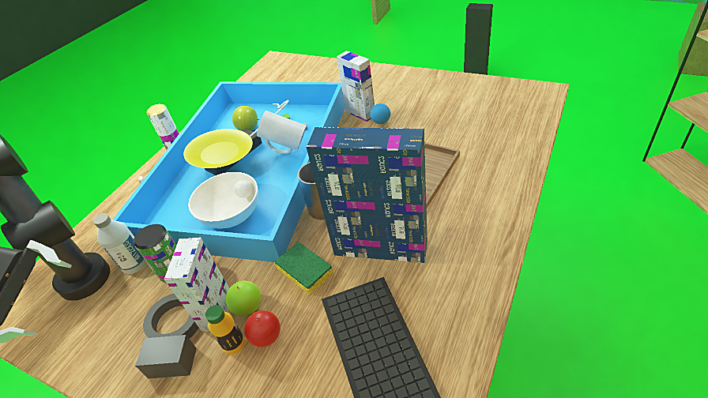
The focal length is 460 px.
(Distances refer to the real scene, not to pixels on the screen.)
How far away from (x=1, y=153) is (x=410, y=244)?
772 mm

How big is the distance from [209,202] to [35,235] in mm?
359

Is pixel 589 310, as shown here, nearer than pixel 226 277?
No

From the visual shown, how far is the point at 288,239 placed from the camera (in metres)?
1.01

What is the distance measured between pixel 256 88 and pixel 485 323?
97.1 centimetres

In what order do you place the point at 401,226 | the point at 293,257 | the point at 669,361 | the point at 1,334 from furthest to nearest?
the point at 669,361 → the point at 293,257 → the point at 401,226 → the point at 1,334

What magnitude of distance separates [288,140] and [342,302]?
48.0 cm

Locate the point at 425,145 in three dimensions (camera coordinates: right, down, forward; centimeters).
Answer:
(18.4, -13.8, 118.1)

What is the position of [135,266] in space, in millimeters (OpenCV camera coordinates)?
(-481, 149, 1009)

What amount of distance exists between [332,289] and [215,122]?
74.3cm

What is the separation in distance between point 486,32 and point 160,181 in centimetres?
189.7

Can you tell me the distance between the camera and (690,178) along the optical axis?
2014 mm

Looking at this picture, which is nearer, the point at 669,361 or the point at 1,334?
the point at 1,334

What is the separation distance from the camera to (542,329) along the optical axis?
63.95 inches

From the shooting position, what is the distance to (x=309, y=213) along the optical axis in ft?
3.51

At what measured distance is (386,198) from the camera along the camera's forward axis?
821 mm

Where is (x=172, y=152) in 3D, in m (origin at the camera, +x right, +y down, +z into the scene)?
(-0.481, -0.123, 1.215)

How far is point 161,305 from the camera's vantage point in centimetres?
91.6

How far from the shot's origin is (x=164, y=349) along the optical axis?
81.2 cm

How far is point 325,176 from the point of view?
2.666 feet

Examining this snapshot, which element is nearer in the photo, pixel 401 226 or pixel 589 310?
pixel 401 226

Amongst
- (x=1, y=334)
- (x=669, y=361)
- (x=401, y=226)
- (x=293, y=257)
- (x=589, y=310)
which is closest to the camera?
(x=1, y=334)

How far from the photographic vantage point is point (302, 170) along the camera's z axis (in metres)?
1.02
